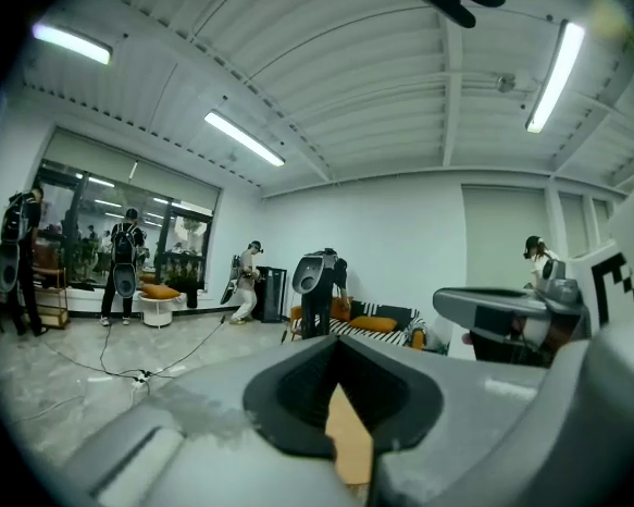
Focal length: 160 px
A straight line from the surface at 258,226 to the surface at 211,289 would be 164 centimetres long.
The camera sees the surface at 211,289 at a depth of 282 centimetres.
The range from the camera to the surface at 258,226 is 359 centimetres.
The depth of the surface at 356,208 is 244 centimetres.
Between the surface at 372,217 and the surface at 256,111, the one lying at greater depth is the surface at 372,217.
